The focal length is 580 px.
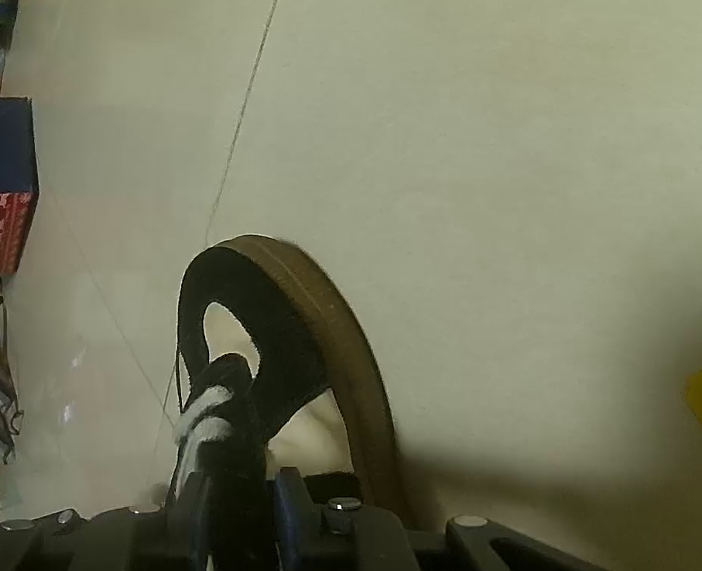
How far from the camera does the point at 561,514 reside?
159 millimetres

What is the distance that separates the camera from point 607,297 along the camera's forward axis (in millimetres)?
151

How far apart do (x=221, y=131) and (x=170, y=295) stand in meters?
0.12

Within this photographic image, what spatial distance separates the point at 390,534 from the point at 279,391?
12.2 centimetres

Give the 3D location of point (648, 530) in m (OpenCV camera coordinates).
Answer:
(0.087, 0.065, 0.137)

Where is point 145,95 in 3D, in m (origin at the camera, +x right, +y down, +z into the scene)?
(-0.143, -0.141, 0.383)

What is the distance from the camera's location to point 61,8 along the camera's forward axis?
57.4 centimetres

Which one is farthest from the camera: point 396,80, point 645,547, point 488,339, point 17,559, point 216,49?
point 216,49

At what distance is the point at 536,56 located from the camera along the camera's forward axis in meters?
0.16

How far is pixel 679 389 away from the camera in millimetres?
134

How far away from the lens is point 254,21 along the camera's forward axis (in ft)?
0.91

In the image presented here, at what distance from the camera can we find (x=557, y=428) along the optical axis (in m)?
0.16

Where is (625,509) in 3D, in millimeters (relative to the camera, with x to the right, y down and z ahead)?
(82, 60, 143)

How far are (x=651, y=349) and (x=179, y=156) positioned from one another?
0.959 feet

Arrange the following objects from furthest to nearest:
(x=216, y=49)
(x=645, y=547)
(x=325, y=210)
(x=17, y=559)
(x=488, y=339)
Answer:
1. (x=216, y=49)
2. (x=325, y=210)
3. (x=488, y=339)
4. (x=645, y=547)
5. (x=17, y=559)

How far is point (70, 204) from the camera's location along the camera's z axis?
0.54 m

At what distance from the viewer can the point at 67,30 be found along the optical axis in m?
0.55

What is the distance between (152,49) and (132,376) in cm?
24.8

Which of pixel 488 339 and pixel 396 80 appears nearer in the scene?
pixel 488 339

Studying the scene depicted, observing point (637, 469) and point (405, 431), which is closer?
point (637, 469)

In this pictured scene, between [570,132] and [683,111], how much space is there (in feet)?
0.12

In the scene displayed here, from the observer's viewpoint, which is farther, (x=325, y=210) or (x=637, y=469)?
(x=325, y=210)
